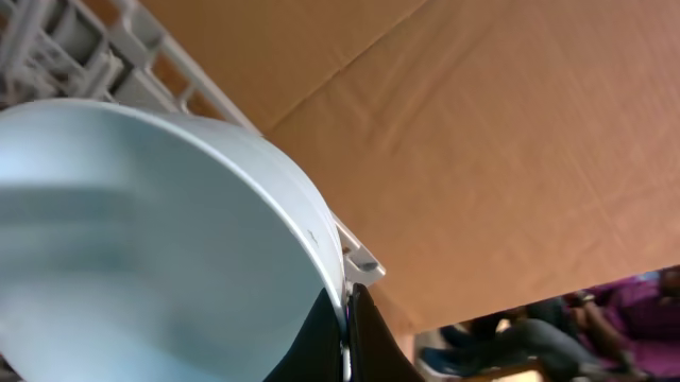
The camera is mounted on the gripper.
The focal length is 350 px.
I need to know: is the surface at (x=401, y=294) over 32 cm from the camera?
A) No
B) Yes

B

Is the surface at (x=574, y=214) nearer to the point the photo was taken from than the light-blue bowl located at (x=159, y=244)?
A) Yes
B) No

B

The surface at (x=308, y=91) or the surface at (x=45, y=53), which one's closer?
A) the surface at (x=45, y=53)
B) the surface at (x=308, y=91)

A

